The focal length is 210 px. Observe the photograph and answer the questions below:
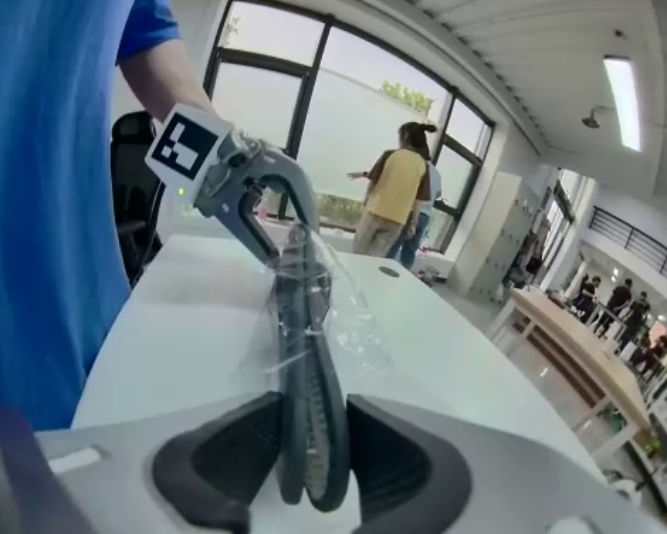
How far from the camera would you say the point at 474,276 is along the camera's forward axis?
2789 millimetres

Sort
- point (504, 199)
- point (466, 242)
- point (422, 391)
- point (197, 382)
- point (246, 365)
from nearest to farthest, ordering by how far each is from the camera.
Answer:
point (197, 382) < point (246, 365) < point (422, 391) < point (504, 199) < point (466, 242)

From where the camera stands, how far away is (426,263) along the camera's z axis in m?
2.953

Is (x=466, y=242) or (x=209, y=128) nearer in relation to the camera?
(x=209, y=128)

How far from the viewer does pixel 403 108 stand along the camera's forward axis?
2.175 meters

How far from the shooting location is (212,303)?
0.240 m

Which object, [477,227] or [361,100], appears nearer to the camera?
[361,100]

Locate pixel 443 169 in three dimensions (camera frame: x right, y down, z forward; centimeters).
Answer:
(153.6, -136.7, 272.8)

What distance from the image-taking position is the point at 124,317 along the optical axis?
16.7 centimetres

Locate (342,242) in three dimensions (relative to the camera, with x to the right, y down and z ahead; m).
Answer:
(0.103, -0.275, 2.355)

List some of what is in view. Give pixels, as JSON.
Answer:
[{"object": "bag", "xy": [356, 330]}]

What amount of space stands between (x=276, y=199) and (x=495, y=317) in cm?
337.4

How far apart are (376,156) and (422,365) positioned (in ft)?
8.432

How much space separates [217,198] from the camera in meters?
0.208

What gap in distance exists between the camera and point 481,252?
2.723 m

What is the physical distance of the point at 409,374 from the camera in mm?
239

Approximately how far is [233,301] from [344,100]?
2.475 metres

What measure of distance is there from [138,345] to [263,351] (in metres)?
0.127
